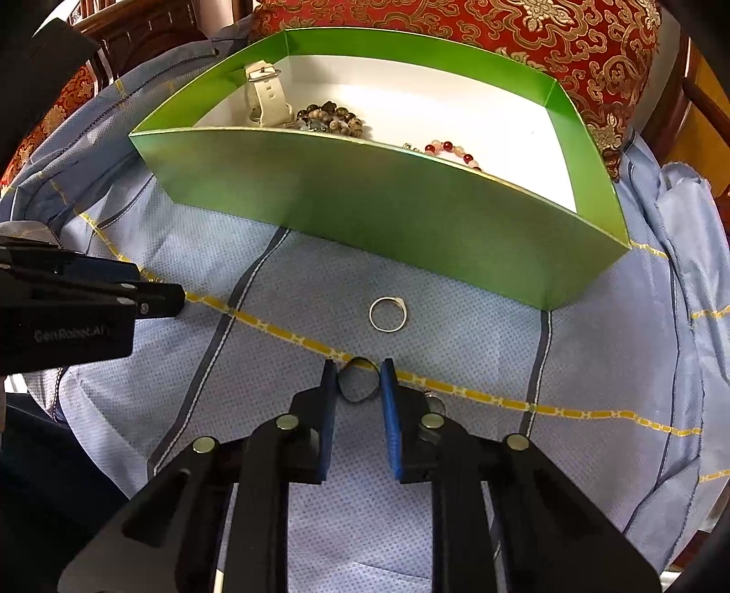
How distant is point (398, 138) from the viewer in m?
0.19

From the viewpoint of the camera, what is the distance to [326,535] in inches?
3.58

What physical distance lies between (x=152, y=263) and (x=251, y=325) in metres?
0.09

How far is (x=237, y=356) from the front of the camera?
0.13 m

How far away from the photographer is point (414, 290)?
0.14 metres

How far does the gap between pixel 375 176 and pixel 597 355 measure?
0.533 ft

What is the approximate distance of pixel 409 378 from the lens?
0.413 feet

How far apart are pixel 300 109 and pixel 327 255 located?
0.555ft

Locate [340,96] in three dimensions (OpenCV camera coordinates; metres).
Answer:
(-0.020, -0.197, 0.225)

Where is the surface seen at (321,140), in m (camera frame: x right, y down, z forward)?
(-0.014, -0.058, 0.091)

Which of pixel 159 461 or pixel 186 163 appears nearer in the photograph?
pixel 159 461

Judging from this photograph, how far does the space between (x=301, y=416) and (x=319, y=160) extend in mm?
94

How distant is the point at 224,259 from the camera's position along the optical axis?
0.15 metres

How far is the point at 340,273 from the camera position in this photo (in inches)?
5.83

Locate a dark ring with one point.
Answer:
(357, 380)

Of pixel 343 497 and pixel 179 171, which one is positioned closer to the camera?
pixel 343 497

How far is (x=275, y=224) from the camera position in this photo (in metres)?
0.16

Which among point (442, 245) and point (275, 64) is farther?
point (275, 64)
